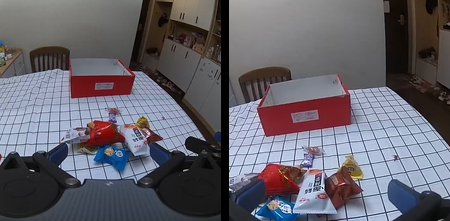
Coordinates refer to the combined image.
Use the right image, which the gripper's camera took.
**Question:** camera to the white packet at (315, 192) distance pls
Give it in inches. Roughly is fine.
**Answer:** Roughly 11 inches.

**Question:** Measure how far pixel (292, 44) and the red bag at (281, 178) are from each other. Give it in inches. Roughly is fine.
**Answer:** About 47 inches apart.

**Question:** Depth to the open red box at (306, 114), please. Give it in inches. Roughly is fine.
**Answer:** The open red box at (306, 114) sits about 22 inches away.

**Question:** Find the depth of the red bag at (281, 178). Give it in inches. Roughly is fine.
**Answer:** The camera is 13 inches from the red bag at (281, 178).

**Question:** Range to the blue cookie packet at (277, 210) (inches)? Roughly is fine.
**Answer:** Estimated at 11 inches.

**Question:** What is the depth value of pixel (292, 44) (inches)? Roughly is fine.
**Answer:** Roughly 52 inches from the viewpoint.

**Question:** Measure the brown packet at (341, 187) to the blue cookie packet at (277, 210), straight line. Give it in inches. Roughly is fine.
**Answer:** The distance is about 5 inches.

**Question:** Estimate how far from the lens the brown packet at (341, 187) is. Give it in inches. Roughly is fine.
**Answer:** 12 inches or so.

